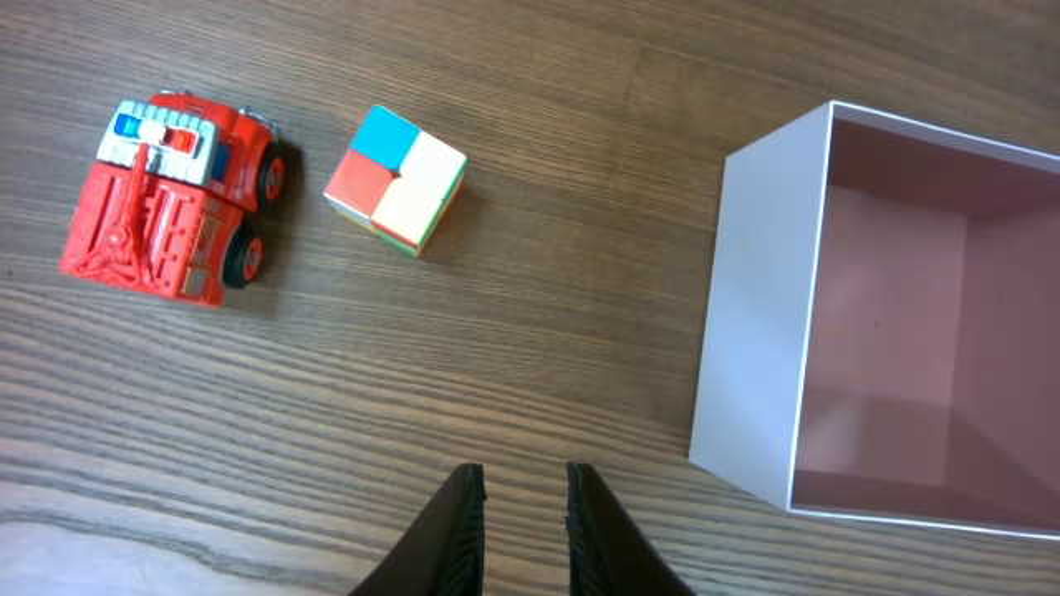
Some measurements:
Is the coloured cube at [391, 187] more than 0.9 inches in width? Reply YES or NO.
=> YES
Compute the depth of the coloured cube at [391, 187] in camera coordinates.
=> 9.8 inches
